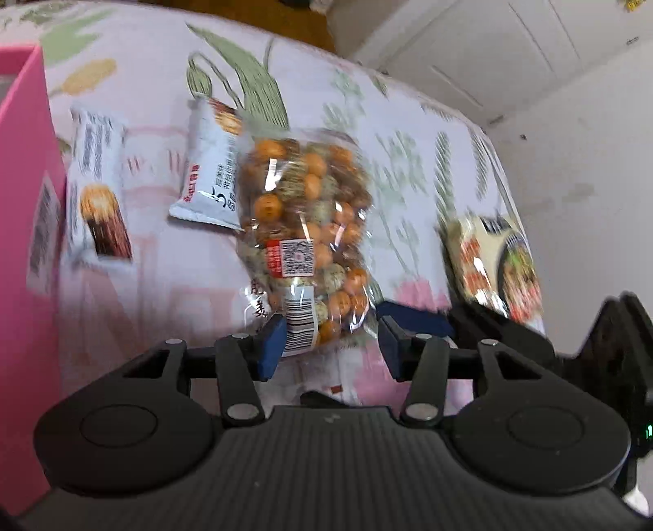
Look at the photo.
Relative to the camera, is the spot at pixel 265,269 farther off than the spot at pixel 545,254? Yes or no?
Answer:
No
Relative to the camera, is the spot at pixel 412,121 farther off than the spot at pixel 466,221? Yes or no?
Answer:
Yes
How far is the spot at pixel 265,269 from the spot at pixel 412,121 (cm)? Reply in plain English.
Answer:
The distance from the spot at pixel 265,269 to the spot at pixel 412,121 is 28.4 centimetres.
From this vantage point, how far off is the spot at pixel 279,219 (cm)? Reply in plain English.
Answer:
The spot at pixel 279,219 appears at a camera distance of 16.5 centimetres.
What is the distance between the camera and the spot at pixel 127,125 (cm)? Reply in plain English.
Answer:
The camera sees the spot at pixel 127,125 at a depth of 15.7 centimetres.
